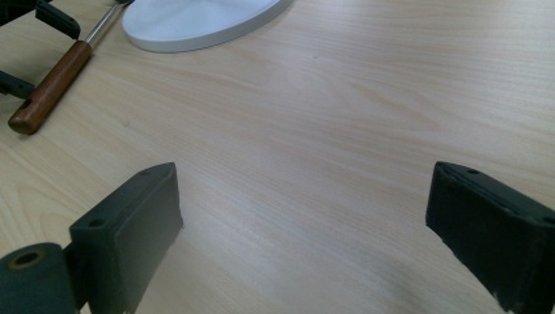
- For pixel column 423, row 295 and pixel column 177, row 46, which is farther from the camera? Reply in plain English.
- That's pixel column 177, row 46.
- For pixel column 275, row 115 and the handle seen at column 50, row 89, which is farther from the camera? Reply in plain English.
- That's the handle seen at column 50, row 89.
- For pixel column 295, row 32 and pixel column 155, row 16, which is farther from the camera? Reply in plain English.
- That's pixel column 155, row 16.
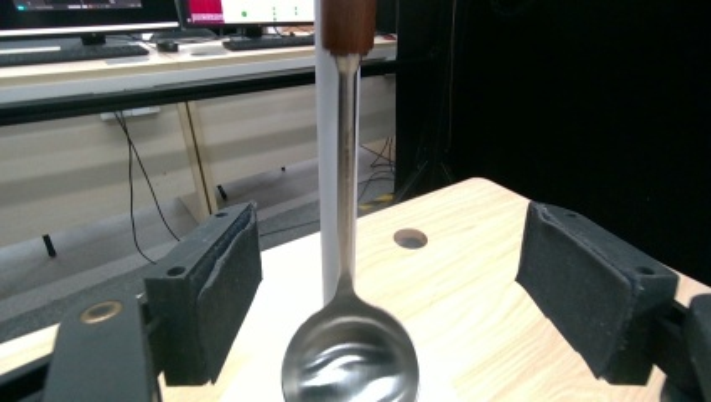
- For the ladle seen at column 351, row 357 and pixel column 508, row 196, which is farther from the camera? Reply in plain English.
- That's pixel column 508, row 196.
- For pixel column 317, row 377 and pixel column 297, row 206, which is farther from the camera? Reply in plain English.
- That's pixel column 297, row 206.
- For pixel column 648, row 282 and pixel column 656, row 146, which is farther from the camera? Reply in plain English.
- That's pixel column 656, row 146.
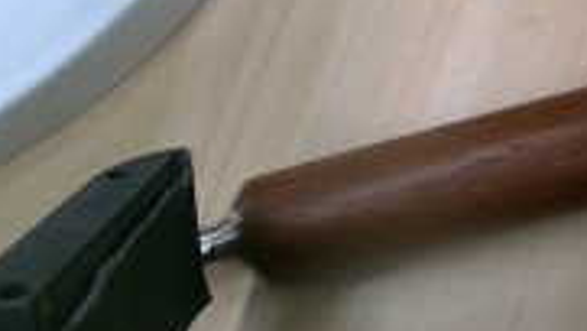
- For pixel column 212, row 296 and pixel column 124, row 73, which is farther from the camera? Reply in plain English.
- That's pixel column 124, row 73.
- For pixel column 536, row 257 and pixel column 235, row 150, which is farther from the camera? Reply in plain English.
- That's pixel column 235, row 150.
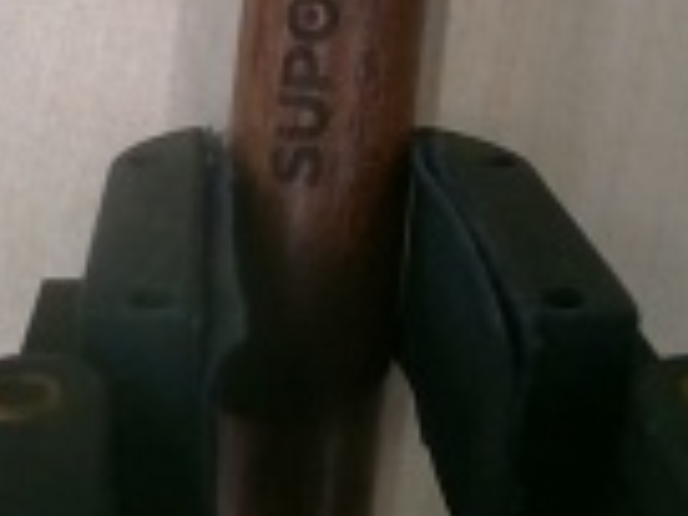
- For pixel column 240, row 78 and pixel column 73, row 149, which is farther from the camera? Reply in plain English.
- That's pixel column 73, row 149.
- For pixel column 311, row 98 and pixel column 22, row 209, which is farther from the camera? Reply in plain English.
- That's pixel column 22, row 209.
